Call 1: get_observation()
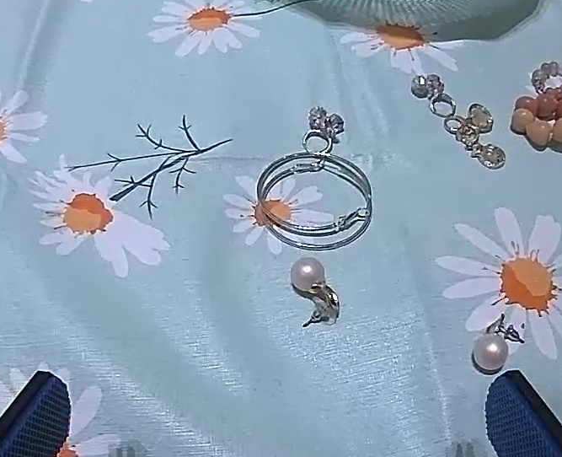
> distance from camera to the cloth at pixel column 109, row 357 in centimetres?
16.4 cm
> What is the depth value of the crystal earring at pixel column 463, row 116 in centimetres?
23.4 cm
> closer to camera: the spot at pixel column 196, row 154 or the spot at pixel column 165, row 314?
the spot at pixel column 165, row 314
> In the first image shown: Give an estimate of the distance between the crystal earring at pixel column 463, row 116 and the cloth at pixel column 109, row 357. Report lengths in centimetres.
18.7 cm
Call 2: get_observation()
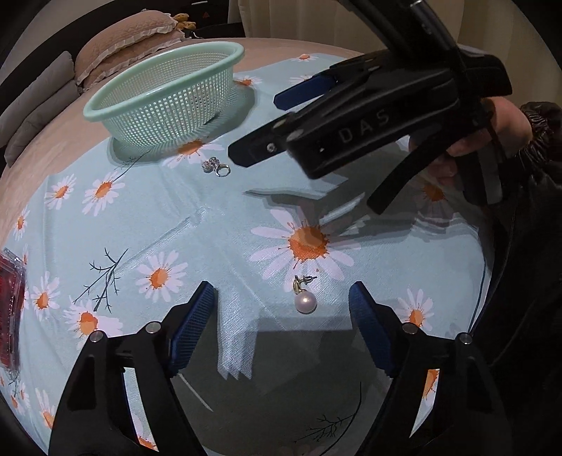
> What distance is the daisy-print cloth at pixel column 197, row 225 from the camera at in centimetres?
14.8 cm
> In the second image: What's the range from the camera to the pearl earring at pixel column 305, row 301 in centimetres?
11.5 cm
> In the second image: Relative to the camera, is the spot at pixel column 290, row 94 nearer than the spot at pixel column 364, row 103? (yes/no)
no
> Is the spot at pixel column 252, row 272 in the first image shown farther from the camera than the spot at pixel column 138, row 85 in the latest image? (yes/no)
no
